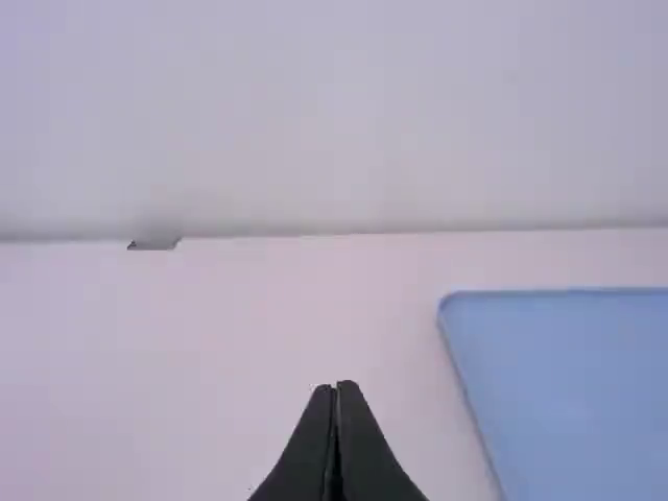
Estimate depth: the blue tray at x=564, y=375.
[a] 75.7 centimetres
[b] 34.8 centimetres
[b] 34.8 centimetres
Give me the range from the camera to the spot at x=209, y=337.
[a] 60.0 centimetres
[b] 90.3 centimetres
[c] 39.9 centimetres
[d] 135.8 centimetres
[c] 39.9 centimetres
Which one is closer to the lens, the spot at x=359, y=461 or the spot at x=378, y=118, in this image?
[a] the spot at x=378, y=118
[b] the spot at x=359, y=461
[b] the spot at x=359, y=461
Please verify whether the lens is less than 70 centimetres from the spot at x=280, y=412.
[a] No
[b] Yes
[b] Yes
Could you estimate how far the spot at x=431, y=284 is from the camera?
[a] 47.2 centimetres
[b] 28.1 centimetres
[a] 47.2 centimetres
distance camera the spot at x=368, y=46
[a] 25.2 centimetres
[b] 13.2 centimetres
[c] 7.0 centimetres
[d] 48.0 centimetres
[d] 48.0 centimetres
